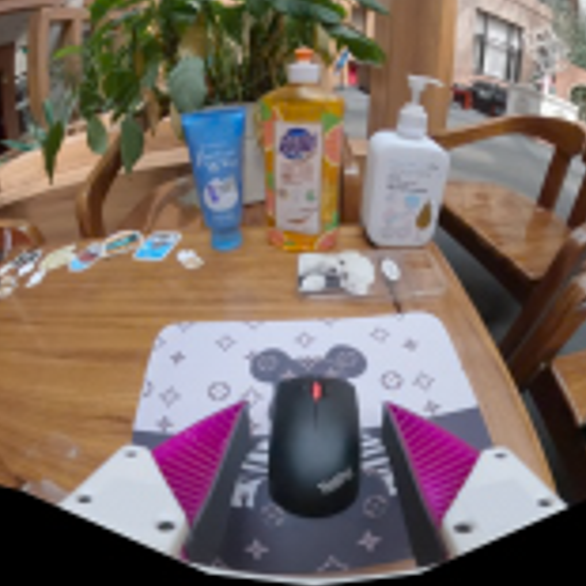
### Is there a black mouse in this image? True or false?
true

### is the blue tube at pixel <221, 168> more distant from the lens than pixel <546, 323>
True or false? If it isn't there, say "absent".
false

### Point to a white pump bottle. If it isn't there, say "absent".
<406, 175>

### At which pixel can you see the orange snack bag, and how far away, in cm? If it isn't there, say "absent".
absent

